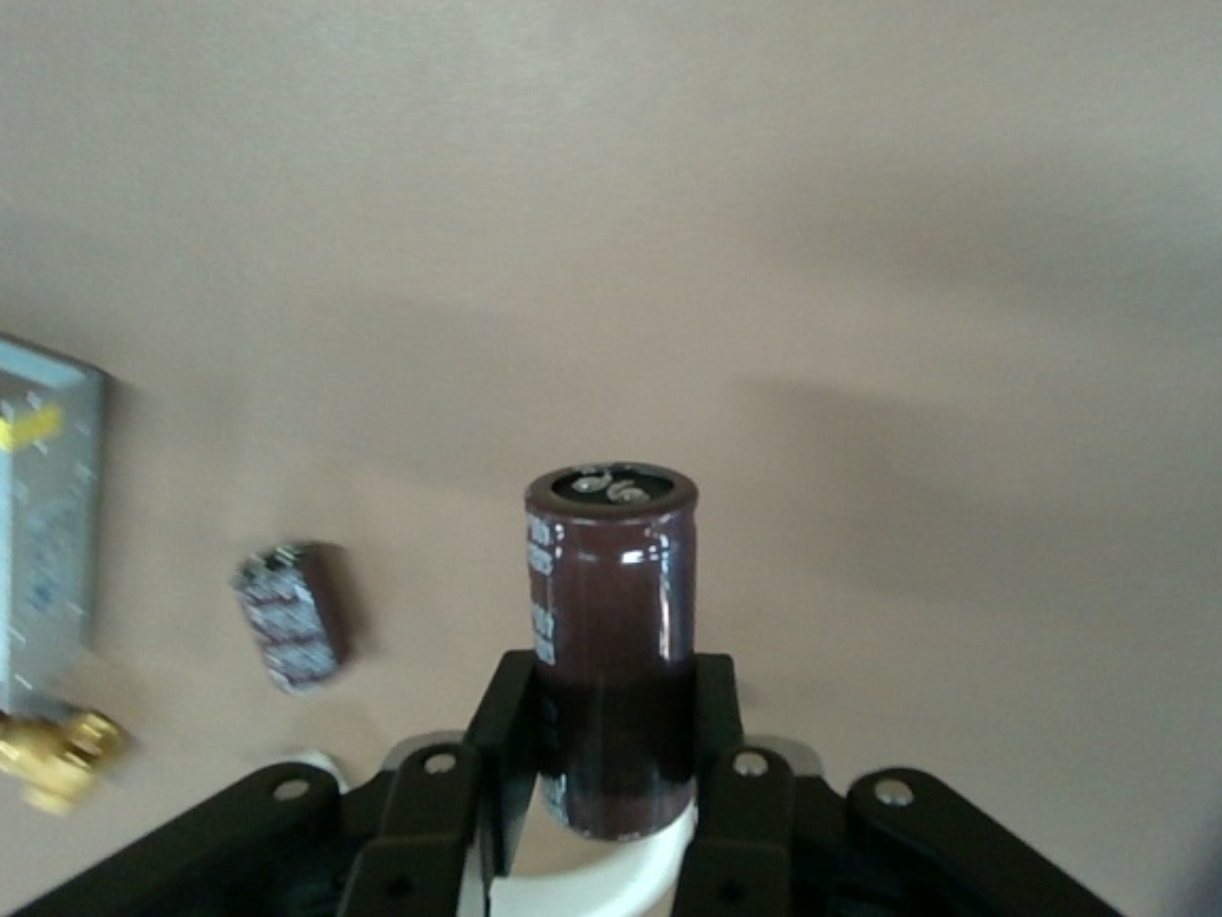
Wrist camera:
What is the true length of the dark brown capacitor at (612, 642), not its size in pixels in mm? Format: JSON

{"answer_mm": 70}

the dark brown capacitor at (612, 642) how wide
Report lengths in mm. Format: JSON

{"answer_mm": 29}

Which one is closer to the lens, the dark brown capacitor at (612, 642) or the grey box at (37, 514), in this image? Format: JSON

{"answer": "dark brown capacitor"}

